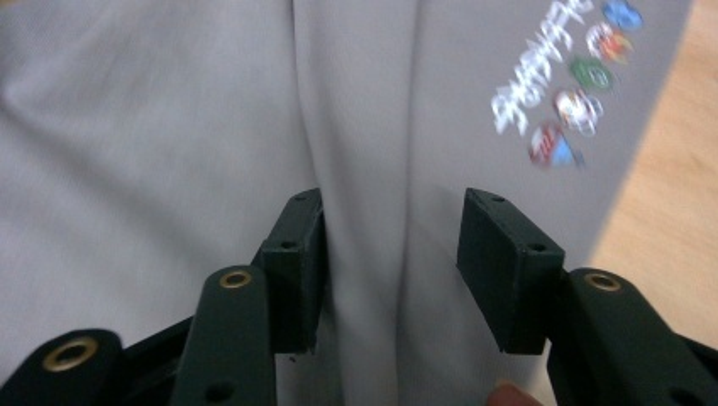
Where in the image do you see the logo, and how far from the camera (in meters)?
[566,93], 0.137 meters

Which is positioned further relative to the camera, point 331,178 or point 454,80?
point 454,80

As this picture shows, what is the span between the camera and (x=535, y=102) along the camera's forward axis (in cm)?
13.3

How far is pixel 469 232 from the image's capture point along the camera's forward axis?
8.8cm

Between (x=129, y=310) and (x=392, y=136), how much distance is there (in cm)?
8.4

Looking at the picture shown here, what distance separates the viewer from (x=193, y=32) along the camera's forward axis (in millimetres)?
138

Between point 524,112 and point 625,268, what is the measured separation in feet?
0.20

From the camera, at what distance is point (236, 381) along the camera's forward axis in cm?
4.7

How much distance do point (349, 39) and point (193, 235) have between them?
0.09 meters

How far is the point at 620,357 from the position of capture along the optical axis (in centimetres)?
5.0

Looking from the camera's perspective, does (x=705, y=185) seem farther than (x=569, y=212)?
Yes

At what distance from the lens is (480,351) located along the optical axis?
0.09 meters

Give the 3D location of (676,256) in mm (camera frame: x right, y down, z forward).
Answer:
(106, 17, 121)

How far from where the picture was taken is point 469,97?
0.13 metres

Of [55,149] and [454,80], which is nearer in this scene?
[55,149]

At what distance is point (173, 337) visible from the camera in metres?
0.06

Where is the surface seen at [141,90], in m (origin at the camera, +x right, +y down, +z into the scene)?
(-0.072, -0.038, 0.121)

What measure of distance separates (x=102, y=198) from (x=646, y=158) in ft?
0.60
